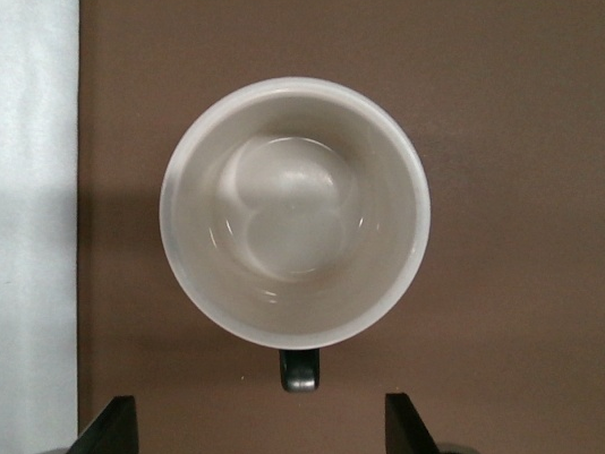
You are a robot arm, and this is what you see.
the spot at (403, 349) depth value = 24.9 cm
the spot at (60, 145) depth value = 23.2 cm
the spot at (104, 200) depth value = 23.7 cm
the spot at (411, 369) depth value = 25.1 cm
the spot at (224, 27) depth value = 22.9 cm
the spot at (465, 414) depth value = 25.4 cm
